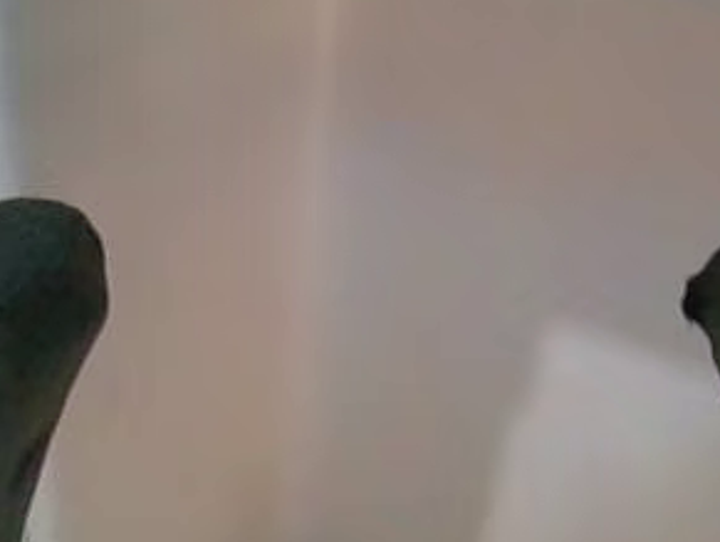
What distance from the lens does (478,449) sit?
263 millimetres

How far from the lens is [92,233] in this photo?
0.097m

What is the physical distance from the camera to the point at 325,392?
26.9cm

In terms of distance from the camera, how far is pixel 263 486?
27.9cm

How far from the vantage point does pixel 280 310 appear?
0.247 metres

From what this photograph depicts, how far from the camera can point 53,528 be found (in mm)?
234

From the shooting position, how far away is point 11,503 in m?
0.079

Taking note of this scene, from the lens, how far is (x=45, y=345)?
8.4 centimetres

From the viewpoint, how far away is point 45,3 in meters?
0.166
